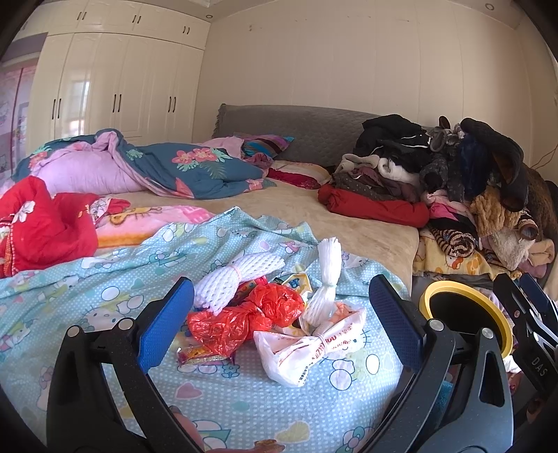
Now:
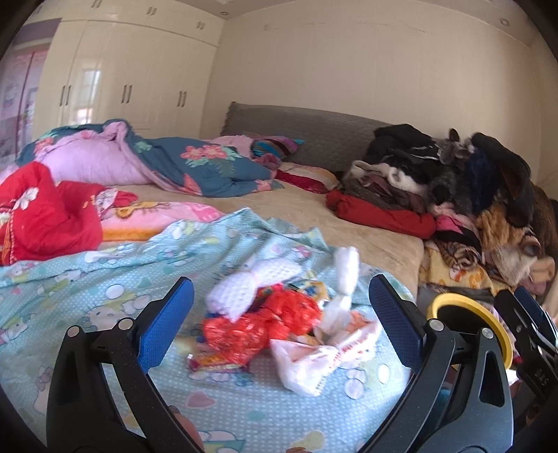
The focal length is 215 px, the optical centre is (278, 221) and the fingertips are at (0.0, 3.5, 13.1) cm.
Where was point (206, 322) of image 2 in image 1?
[191, 316]
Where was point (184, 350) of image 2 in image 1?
[174, 344]
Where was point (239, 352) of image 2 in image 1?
[223, 344]
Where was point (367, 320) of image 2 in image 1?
[351, 310]
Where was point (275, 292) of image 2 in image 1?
[257, 286]
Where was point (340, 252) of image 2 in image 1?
[322, 243]
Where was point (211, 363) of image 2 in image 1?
[198, 355]
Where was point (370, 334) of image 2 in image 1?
[355, 324]
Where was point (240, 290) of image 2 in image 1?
[221, 285]
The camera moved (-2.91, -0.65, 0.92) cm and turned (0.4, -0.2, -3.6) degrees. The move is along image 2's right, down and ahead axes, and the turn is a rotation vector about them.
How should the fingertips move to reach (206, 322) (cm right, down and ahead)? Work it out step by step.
In image 1: (191, 316)
Lens distortion: too large to triangulate
Depth ≈ 21.7 cm
Right of the camera ≈ -8.2 cm
Down from the camera ≈ 11.5 cm
Offset = (right, down, depth) - fingertips = (-8.2, 11.5, 21.7) - (0.0, 3.5, 13.1) = (-8.2, 8.0, 8.6) cm
Is that point where the fingertips would close? no
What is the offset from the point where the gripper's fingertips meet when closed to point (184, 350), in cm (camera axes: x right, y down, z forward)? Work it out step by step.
In image 1: (174, 344)
Lens distortion: too large to triangulate
Depth ≈ 21.6 cm
Right of the camera ≈ -11.8 cm
Down from the camera ≈ 16.2 cm
Offset = (right, down, depth) - fingertips = (-11.8, 16.2, 21.6) - (0.0, 3.5, 13.1) = (-11.8, 12.7, 8.5) cm
Is that point where the fingertips would close? no
